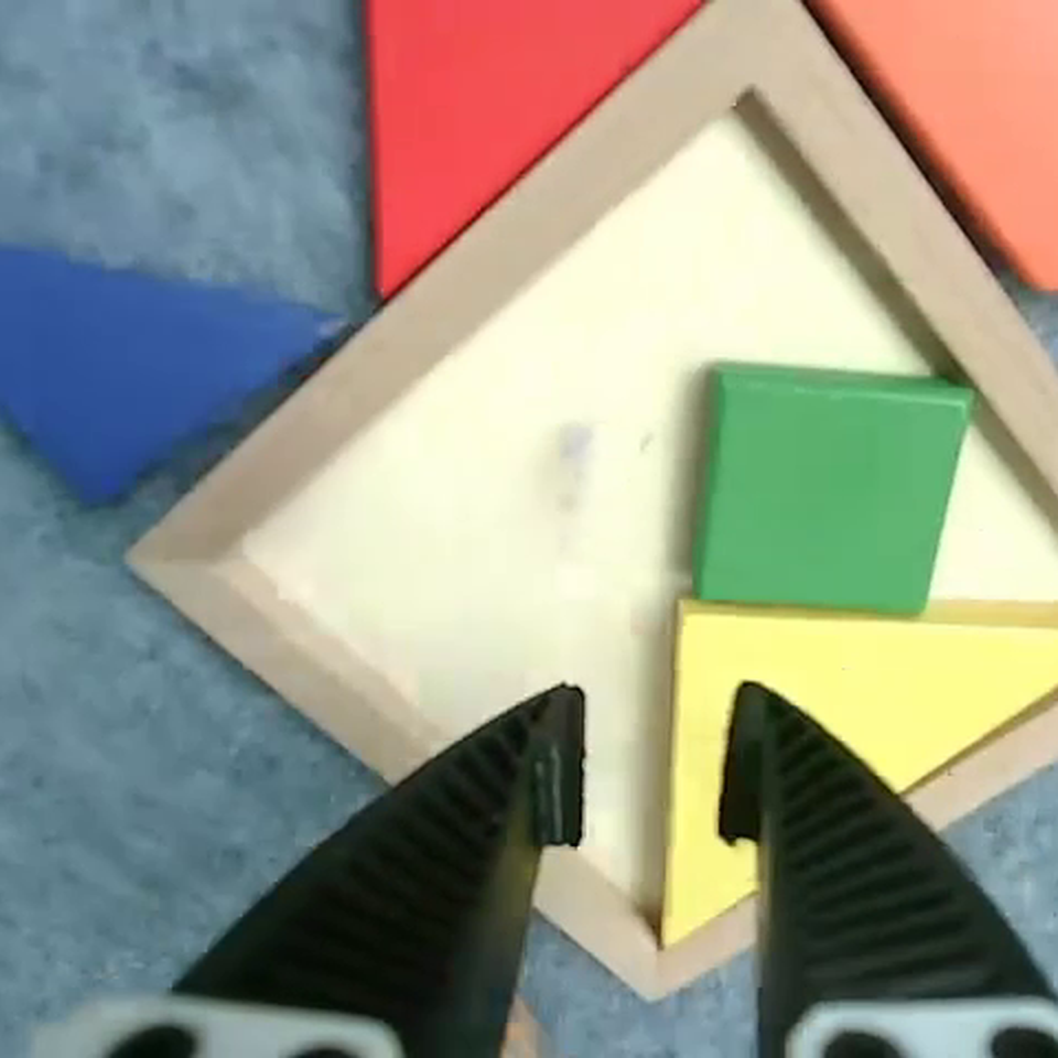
depth of the square wooden tray @ column 325, row 640
(in centimeters) Answer in JSON.

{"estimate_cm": 15.8}

what is distance of the green square @ column 829, row 488 to the camera
(in centimeters) Answer in JSON.

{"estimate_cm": 14.1}

Grasp planning: width of the green square @ column 829, row 488 in centimeters? Answer in JSON.

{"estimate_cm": 3.5}

Say which is nearer to the lens: the yellow triangle @ column 851, row 706 or the orange parallelogram @ column 1039, row 133. Answer in JSON.

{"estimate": "orange parallelogram"}

What's the 3D distance the orange parallelogram @ column 1039, row 133 to the red triangle @ column 501, row 100 in centimeters? Answer in JSON.

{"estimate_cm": 6.6}

